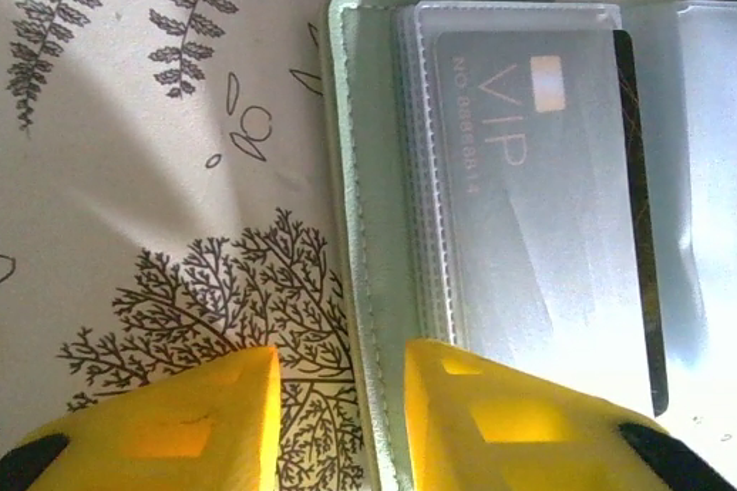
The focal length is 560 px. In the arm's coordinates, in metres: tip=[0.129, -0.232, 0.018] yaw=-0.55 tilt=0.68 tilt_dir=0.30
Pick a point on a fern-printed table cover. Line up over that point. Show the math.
Fern-printed table cover: pixel (103, 208)
Spot straight below the gripper: (323, 358)
Gap right in the image: about -0.036 m
Gap up in the image: about 0.028 m
Image right, in the arm's axes = (cos(yaw), sin(yaw)) = (cos(-0.55), sin(-0.55)) = (0.853, -0.523)
Image up, in the arm's axes = (-sin(yaw), cos(yaw)) = (0.523, 0.853)
Move = gap right * image right + gap up * image up = -0.036 * (0.853, -0.523) + 0.028 * (0.523, 0.853) = (-0.016, 0.043) m
New position = tip + move = (0.129, -0.232) + (-0.016, 0.043) = (0.113, -0.189) m
Distance to move = sqrt((-0.016)^2 + 0.043^2) = 0.046 m
Lined up before moving (within 0.02 m)? 0.046 >= 0.02, so no
